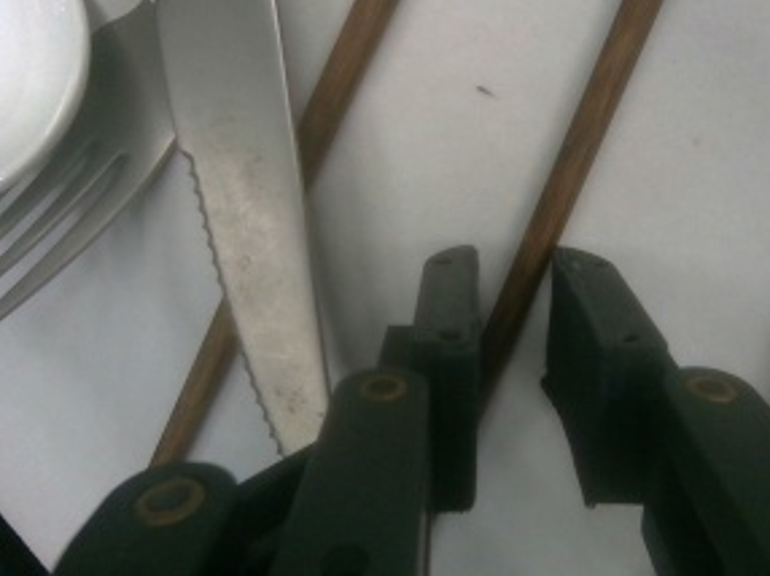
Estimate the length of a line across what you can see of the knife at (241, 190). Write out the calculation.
Real span ≈ 1.7 cm
Opposite edges: (200, 197), (299, 182)
Apparent span = √((299 − 200)² + (197 − 182)²) = 100 px
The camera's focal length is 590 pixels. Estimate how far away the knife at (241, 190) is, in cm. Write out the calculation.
Depth = focal length × real span / apparent span = 590 × 1.7 / 100 = 10.0 cm
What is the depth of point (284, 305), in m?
0.094
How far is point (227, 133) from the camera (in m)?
0.093
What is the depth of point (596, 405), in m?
0.071
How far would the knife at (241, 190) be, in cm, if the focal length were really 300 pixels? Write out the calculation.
Depth = focal length × real span / apparent span = 300 × 1.7 / 100 = 5.1 cm
